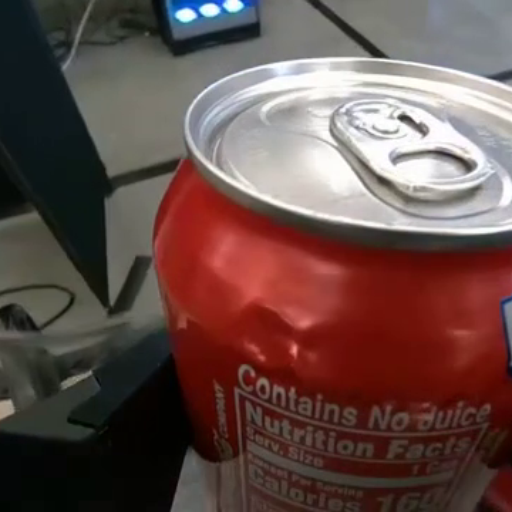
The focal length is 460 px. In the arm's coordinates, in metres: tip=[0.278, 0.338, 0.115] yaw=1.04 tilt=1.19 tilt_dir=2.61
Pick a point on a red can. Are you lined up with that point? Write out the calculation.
Red can: at (380, 299)
Where the gripper would land if lowered straight down: (341, 340)
Gap right in the image ≈ 0.000 m
Gap up in the image ≈ -0.028 m (measured in the arm's xy plane; from this camera angle, the point appears above the landing spot)
Image right, in the arm's axes = (cos(yaw), sin(yaw)) = (cos(1.04), sin(1.04)) = (0.506, 0.862)
Image up, in the arm's axes = (-sin(yaw), cos(yaw)) = (-0.862, 0.506)
Move = gap right × image right + gap up × image up = 0.000 × (0.506, 0.862) + (-0.028) × (-0.862, 0.506) = (0.024, -0.014) m
Goal = tip + move = (0.278, 0.338) + (0.024, -0.014) = (0.302, 0.324) m
Length of the move = √(0.024² + (-0.014)²) = 0.028 m
Lined up (within 0.02 m)? 0.028 ≥ 0.02, so no
